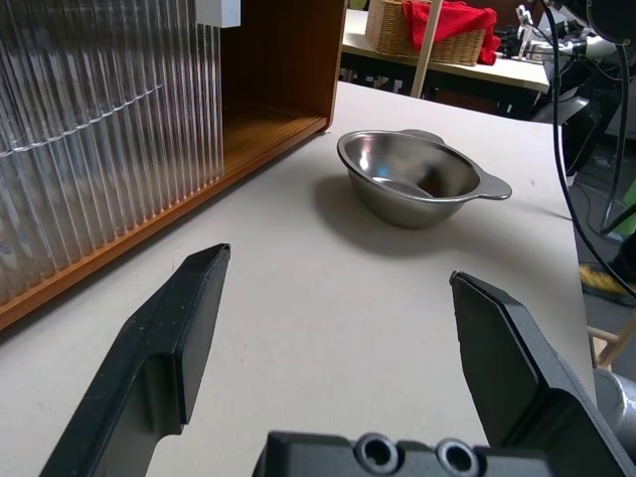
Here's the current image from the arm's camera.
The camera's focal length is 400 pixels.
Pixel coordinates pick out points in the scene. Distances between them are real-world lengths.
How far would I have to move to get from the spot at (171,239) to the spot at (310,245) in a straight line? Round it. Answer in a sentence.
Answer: My estimate is 10 cm.
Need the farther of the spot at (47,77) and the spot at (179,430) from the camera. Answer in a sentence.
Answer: The spot at (47,77) is farther.
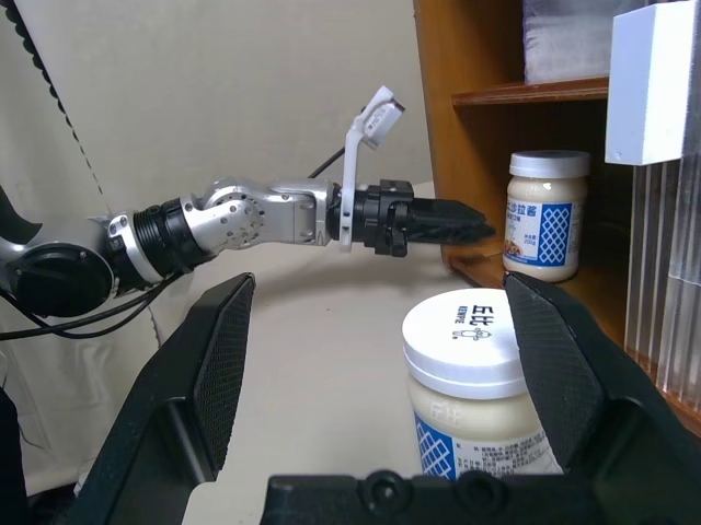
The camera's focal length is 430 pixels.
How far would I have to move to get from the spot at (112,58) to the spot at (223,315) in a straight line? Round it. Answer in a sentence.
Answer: My estimate is 93 cm.
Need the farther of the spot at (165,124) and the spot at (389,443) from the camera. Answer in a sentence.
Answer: The spot at (165,124) is farther.
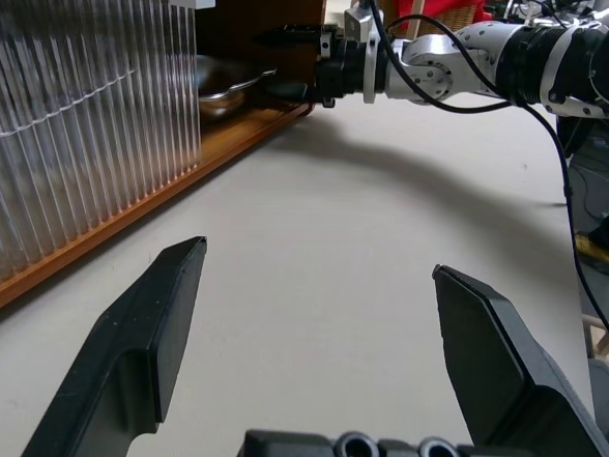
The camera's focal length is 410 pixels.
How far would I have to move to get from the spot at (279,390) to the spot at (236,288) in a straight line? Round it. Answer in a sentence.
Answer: My estimate is 8 cm.
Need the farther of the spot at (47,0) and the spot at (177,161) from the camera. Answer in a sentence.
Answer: The spot at (177,161) is farther.
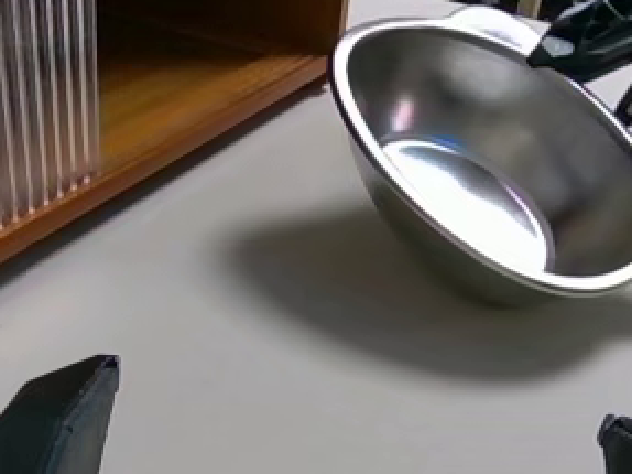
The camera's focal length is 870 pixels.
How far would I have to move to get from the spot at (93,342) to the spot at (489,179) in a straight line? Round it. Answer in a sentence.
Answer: My estimate is 18 cm.
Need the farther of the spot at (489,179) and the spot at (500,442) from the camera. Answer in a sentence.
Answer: The spot at (489,179) is farther.
